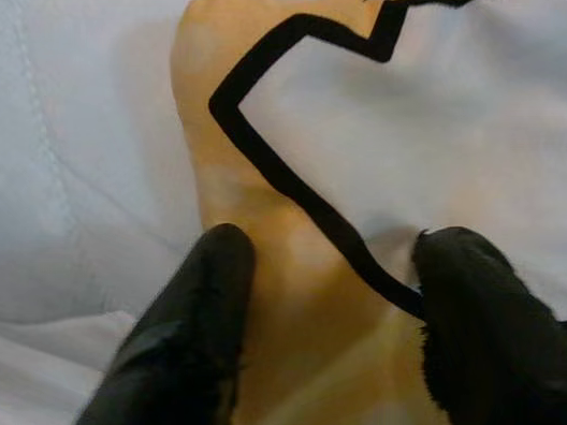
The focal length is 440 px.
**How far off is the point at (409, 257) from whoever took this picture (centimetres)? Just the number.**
10

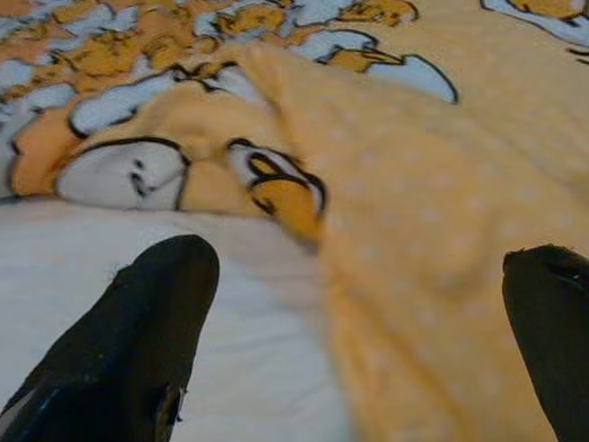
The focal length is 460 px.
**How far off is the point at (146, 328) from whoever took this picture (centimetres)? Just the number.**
7

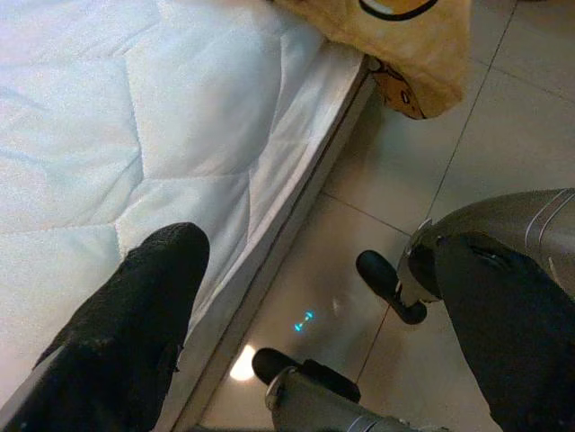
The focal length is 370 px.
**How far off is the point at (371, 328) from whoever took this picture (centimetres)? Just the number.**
76

